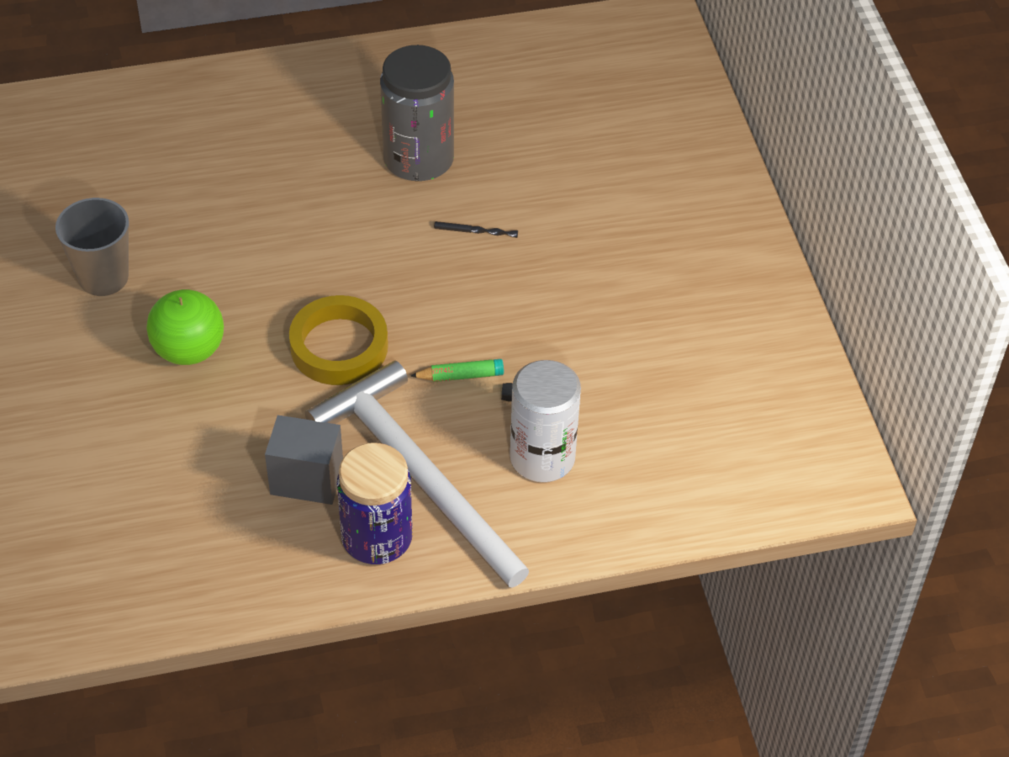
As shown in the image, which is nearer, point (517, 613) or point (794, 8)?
point (794, 8)

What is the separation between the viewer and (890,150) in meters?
1.869

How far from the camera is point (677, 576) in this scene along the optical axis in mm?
1928

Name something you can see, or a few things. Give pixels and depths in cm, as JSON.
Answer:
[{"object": "can", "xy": [544, 420], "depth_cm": 187.9}, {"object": "block", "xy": [303, 459], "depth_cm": 189.2}]

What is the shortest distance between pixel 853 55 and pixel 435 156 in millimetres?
501

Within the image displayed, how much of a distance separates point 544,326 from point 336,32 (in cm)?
170.0

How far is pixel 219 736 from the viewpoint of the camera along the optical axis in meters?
2.745

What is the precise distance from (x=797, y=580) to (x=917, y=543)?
17.89 inches

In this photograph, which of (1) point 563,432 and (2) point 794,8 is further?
(2) point 794,8

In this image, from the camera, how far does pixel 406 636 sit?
2851 mm

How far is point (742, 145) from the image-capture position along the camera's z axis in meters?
2.263

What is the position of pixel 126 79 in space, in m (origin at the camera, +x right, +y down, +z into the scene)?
(-0.446, -0.353, 2.311)

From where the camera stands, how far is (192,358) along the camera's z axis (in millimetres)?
2013

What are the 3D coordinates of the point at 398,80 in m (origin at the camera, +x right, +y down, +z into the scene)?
(-0.114, -0.322, 2.114)

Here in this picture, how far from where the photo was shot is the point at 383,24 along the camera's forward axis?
12.008 ft

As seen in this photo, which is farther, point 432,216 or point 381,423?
point 432,216

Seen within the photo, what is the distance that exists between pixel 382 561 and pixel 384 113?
0.538 meters

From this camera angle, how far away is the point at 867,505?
1.955 meters
